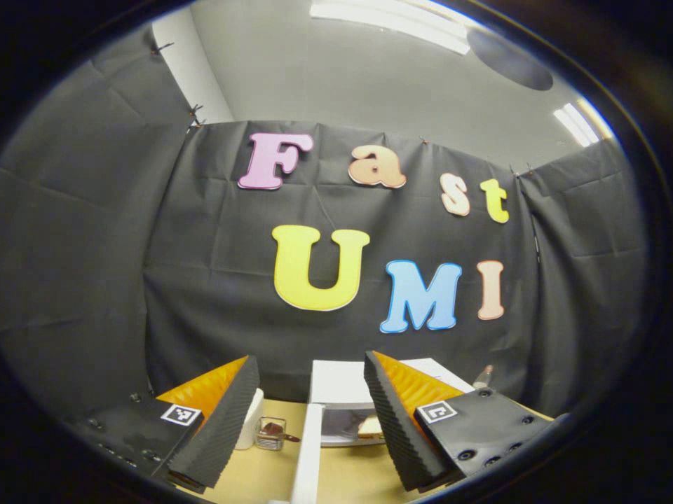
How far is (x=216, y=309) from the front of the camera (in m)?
0.664

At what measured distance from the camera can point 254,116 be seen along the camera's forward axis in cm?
204.8

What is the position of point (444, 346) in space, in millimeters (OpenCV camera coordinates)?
(478, 451, 802)

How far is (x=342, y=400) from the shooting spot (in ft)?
1.308

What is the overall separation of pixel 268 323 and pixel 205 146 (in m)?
0.921

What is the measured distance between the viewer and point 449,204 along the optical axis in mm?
914

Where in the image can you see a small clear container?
[271,432]

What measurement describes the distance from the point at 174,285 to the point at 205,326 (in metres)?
0.200

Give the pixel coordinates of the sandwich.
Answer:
(369,425)

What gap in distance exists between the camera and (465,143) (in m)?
2.022

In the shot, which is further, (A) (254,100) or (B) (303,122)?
(A) (254,100)

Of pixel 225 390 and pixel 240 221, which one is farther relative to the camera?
pixel 240 221

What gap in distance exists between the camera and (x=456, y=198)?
932 mm

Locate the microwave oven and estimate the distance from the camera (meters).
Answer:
[343,385], 0.479 meters

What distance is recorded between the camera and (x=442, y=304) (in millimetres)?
833

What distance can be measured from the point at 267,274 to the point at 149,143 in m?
0.782

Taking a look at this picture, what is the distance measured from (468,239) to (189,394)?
1084mm

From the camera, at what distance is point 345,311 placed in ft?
2.507

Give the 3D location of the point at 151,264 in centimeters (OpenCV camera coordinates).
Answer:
(-68.3, 4.9, 62.6)

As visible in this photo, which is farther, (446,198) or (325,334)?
(446,198)
